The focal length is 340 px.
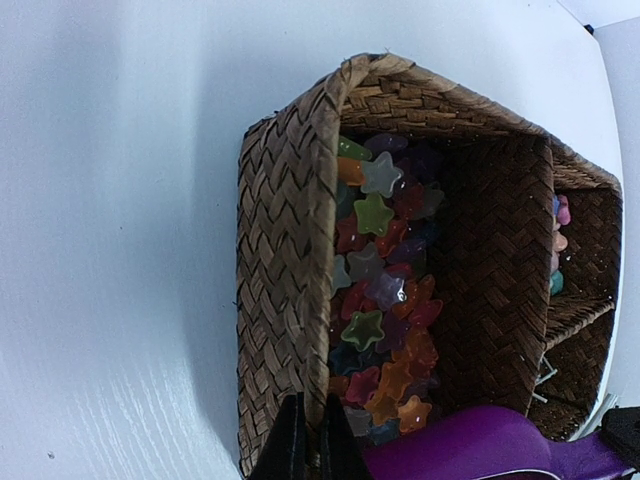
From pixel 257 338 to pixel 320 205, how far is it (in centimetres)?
6.2

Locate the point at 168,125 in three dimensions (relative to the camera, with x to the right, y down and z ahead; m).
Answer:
(-0.058, -0.044, 0.127)

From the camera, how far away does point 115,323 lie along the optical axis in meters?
0.12

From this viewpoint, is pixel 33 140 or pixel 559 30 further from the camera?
pixel 559 30

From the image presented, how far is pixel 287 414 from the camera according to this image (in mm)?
79

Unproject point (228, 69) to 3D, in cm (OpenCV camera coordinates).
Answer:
(-3.6, -7.3, 13.7)

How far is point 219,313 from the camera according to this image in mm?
139

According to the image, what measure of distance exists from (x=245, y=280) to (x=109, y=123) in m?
0.09

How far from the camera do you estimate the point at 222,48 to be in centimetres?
13.5

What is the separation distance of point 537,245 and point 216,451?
175 millimetres

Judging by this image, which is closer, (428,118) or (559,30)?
(428,118)

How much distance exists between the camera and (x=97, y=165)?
4.52 inches

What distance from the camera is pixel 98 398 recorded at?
115mm

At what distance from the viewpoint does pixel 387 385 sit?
0.16 meters

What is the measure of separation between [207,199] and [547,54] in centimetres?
38.3

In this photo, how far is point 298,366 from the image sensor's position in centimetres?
8.6

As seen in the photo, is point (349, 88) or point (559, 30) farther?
point (559, 30)
